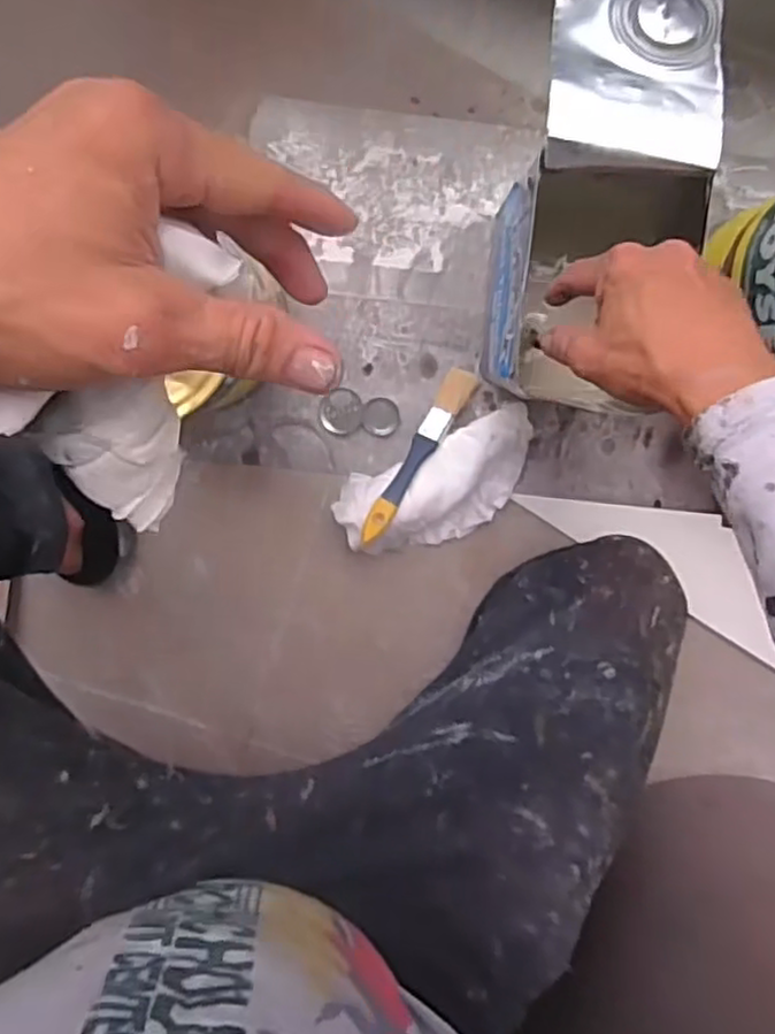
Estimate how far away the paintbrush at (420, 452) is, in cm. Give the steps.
Opposite edges: (468, 371), (360, 549)
Physical size parallel to the image plane ≈ 18.2 cm
Apparent size = √((468 − 360)² + (549 − 371)²) = 208 px
Focal length ≈ 770 px
Depth = focal length × physical size / apparent size = 770 × 18.2 / 208 = 67.4 cm
